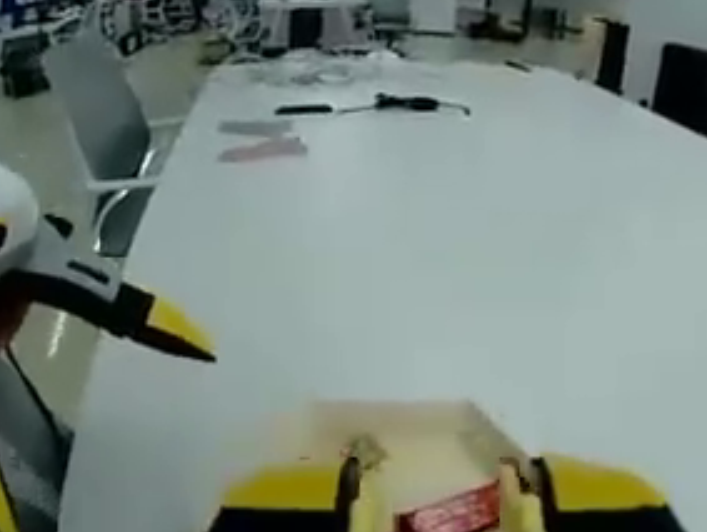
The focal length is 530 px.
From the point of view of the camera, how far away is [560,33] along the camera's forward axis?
5.199m

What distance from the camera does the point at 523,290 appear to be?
1.682ft

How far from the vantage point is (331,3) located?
4855 millimetres

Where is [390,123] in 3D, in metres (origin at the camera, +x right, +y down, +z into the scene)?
(0.070, -0.280, 1.012)

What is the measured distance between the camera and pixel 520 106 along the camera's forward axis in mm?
1184

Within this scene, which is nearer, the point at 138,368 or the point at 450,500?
the point at 450,500

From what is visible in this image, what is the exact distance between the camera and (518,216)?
2.152 feet

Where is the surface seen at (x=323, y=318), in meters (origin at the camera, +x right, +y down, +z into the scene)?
(-0.028, 0.048, 0.478)

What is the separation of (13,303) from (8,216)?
8.0 centimetres

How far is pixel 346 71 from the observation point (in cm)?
134.4

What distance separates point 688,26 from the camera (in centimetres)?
232.3

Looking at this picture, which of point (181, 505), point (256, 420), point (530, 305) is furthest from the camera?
point (530, 305)

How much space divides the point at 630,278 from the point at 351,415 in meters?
0.371

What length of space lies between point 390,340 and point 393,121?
0.678 meters

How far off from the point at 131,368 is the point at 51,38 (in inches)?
231.17

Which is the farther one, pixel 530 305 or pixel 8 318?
pixel 530 305

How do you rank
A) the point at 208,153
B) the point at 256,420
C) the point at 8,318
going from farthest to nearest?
the point at 208,153 > the point at 256,420 > the point at 8,318

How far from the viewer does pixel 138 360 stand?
42.0cm

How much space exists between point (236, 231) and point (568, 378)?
406 mm

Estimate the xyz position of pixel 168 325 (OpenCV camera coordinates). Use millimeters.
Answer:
(-109, 36, 296)

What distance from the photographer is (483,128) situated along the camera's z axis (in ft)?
3.273

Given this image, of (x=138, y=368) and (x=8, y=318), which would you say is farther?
(x=138, y=368)

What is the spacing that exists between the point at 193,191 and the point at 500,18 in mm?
5853
